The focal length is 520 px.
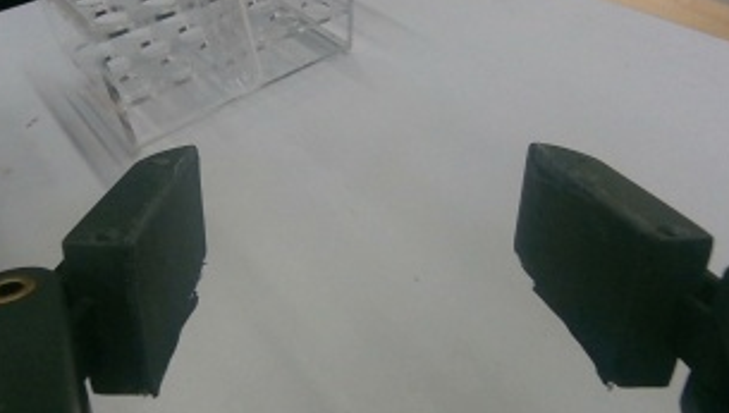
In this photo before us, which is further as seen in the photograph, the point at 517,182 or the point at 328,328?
the point at 517,182

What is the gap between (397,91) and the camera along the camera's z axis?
12.07 inches

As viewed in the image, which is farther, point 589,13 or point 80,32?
point 589,13

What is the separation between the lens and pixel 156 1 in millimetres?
239

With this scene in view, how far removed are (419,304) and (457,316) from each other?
1.5 centimetres

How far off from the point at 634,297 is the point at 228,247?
181 millimetres

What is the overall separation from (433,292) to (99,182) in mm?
172

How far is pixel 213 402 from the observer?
18.3 cm

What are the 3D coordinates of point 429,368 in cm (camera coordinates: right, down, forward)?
(2.3, 5.9, 19.5)

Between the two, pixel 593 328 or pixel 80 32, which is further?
pixel 80 32

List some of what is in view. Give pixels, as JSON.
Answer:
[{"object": "clear plastic rack", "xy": [204, 8]}]

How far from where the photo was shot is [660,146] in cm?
27.9

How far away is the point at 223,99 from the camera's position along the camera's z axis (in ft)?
0.957

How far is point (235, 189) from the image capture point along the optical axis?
9.87 inches

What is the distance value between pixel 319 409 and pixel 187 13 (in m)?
0.189

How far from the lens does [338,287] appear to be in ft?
0.710

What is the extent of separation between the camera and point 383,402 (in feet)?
0.608

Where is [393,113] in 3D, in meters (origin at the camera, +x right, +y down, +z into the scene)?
(0.016, -0.052, 0.293)
